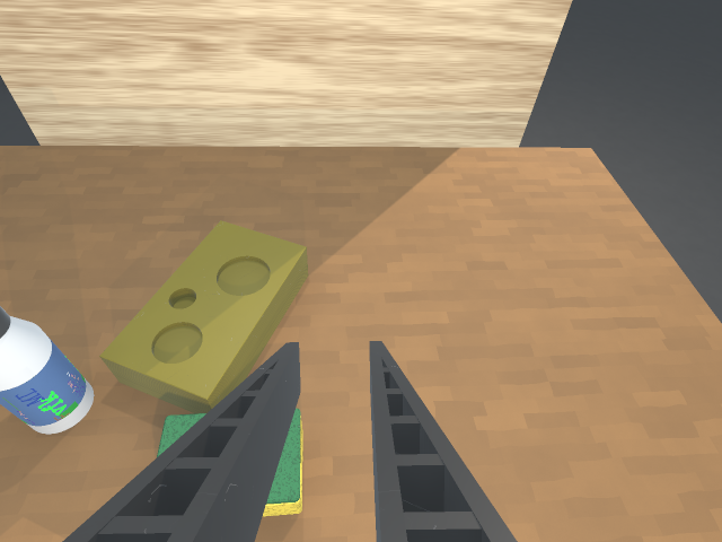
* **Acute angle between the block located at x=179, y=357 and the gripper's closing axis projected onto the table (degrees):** 69
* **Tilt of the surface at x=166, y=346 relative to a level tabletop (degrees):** 0
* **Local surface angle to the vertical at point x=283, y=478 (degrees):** 90
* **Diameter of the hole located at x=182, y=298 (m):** 0.02
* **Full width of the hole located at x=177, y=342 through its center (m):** 0.04
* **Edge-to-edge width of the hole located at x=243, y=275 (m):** 0.05
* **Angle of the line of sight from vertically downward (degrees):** 42
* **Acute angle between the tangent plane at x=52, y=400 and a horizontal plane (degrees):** 90
